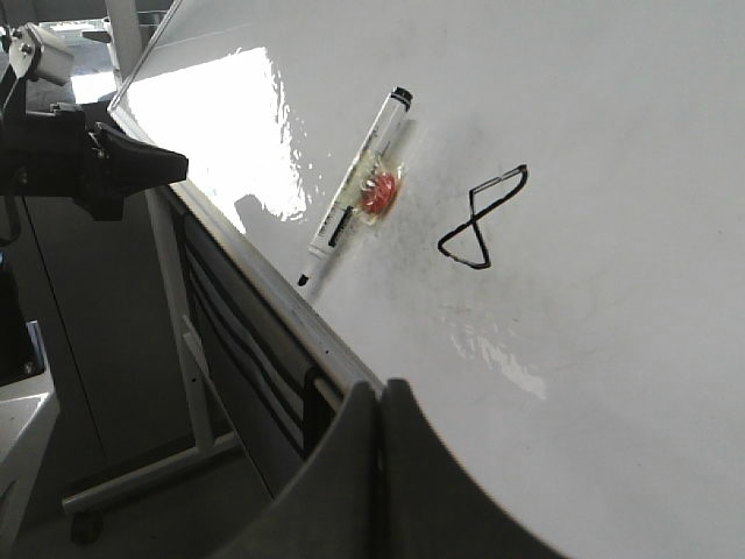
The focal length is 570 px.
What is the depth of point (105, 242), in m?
0.98
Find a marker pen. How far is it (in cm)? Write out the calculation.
Location: (389, 121)
Endpoints: (301, 286), (406, 90)
Apparent size = √((406 - 301)² + (286 - 90)²) = 222 px
Physical size ≈ 13.9 cm
Distance from the camera = focal length · physical size / apparent size = 570 · 13.9 / 222 = 35.7 cm
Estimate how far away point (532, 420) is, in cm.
24.6
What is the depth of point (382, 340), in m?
0.32
